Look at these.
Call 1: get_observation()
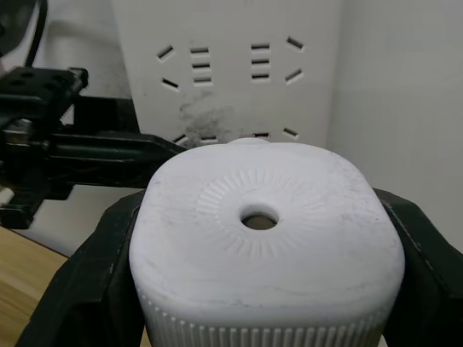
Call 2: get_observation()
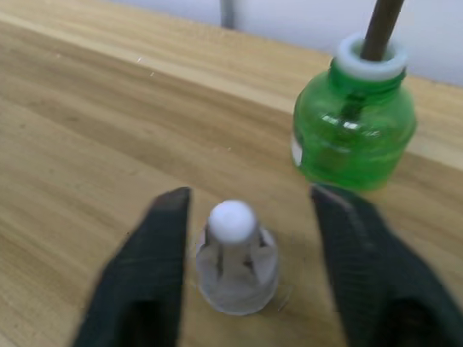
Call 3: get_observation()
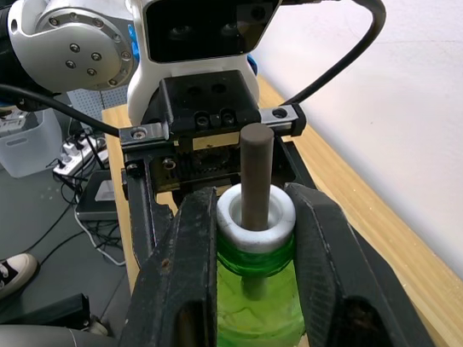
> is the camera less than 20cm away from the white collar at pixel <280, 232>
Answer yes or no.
yes
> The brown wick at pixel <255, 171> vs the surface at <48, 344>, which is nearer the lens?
the brown wick at pixel <255, 171>
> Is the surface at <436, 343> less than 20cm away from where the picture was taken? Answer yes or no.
no
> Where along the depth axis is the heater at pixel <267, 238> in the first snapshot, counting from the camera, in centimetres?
approx. 6.7cm
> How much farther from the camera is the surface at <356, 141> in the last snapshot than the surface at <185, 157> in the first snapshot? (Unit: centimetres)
34.6cm
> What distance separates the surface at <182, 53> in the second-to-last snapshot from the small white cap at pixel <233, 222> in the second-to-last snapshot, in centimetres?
approx. 13.6cm
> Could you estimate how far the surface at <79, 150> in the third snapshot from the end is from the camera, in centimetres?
approx. 14.2cm
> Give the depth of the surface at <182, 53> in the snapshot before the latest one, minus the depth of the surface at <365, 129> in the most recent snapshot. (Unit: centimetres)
-21.8cm
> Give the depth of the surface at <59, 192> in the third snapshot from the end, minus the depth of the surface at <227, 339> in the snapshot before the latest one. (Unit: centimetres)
5.4cm
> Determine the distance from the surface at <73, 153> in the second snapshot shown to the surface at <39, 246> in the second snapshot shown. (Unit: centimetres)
approx. 4.5cm
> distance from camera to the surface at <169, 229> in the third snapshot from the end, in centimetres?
approx. 6.7cm
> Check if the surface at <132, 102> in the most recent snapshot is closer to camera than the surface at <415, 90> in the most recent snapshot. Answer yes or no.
yes
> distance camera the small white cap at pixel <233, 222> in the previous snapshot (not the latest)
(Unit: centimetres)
approx. 8.9cm
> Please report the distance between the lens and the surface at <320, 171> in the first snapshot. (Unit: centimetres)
approx. 8.3cm
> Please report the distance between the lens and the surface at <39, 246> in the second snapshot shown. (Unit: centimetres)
approx. 12.3cm
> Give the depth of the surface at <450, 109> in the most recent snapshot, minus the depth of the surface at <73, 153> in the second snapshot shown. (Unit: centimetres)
13.9cm
